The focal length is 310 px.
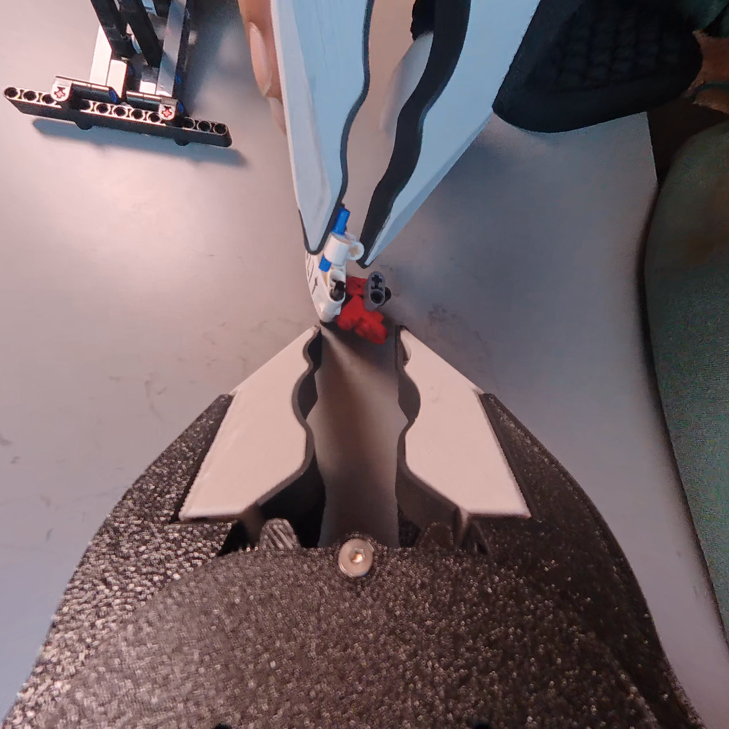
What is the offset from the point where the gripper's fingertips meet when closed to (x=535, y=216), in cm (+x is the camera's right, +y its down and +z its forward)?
(10.5, -7.6, 3.6)

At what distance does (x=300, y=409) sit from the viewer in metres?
0.098

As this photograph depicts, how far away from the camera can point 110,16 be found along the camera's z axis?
5.83 inches

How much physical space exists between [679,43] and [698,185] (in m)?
0.118

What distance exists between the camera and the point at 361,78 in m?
0.082

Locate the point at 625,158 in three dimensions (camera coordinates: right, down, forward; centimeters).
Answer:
(17.8, -14.0, 20.8)

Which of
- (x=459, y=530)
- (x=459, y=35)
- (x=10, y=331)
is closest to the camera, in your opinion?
(x=459, y=530)

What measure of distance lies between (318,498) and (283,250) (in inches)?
4.93

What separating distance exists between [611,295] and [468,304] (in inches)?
3.61

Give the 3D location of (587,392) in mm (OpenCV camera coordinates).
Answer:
(122, 15, 167)

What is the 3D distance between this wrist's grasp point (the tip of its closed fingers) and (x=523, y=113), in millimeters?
182

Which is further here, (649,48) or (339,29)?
(649,48)

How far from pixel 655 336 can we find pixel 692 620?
14.0 cm

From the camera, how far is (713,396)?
0.142 metres

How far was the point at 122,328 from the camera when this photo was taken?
14.2 centimetres

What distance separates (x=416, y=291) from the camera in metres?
0.167

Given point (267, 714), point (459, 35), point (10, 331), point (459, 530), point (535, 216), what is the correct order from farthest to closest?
point (535, 216), point (10, 331), point (459, 35), point (459, 530), point (267, 714)

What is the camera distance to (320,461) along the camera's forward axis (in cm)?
14.2

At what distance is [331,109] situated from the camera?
8.4 centimetres

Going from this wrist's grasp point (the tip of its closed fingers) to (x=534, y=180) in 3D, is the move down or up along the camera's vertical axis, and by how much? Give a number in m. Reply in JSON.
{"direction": "up", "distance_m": 0.103}

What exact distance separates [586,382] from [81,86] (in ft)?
0.978

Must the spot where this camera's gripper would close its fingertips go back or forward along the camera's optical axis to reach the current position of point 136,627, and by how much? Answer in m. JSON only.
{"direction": "back", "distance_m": 0.108}

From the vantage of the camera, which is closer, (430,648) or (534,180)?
(430,648)

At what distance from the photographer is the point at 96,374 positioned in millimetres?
137

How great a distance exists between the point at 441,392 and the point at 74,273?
0.579 ft

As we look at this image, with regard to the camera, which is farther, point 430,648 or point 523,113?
point 523,113

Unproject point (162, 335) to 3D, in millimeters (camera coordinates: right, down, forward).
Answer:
(-95, -14, 144)
